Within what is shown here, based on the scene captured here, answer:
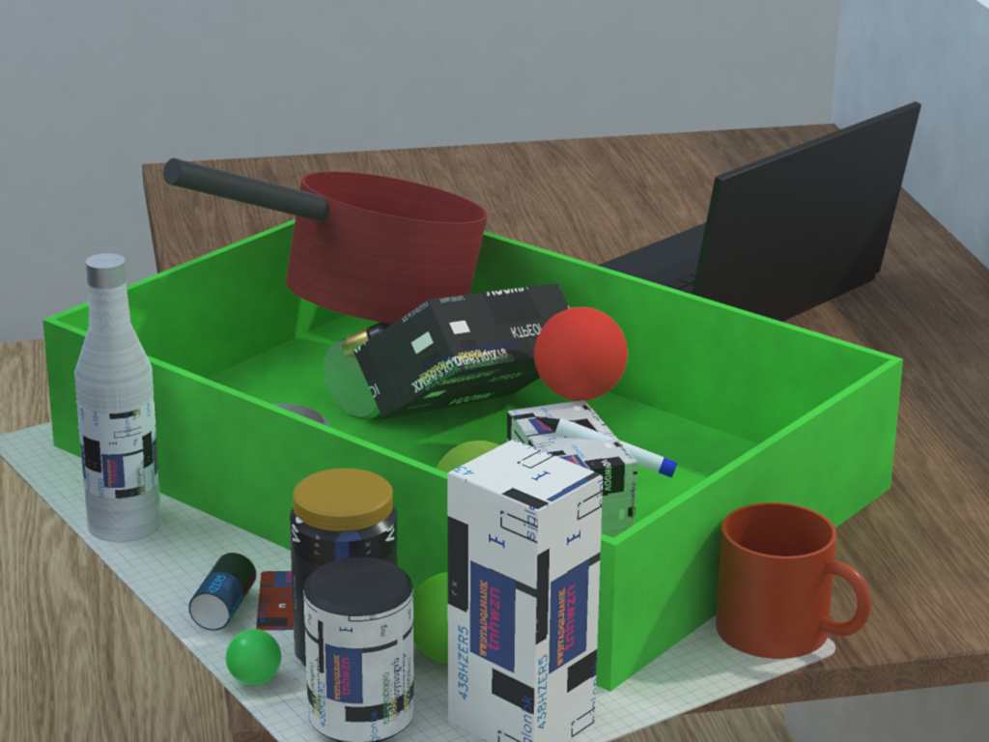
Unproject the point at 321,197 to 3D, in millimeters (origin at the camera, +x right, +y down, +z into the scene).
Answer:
(-150, -150, 1886)

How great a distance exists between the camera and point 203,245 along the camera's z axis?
7.623 ft

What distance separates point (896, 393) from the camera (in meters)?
1.796

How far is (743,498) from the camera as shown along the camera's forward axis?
64.33 inches

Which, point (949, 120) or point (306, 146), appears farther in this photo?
point (306, 146)

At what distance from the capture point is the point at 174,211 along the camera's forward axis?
2416 millimetres

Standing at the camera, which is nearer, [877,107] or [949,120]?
[949,120]

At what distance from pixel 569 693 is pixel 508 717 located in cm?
4.5

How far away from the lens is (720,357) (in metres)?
1.900

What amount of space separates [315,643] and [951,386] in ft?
2.606

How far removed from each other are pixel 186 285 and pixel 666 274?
0.528 m

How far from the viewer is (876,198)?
2.174 meters

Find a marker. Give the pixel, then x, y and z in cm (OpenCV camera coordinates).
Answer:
(592, 435), at (7.9, 5.2, 175.3)

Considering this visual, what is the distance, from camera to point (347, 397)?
1.935 m

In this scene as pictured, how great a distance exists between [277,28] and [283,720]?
2792 mm

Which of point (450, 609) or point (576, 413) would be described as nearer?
point (450, 609)

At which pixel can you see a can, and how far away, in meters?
(359, 649), 1.457 meters

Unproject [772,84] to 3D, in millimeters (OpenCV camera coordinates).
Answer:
(572, -590, 4488)

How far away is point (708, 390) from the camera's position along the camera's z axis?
1.920m
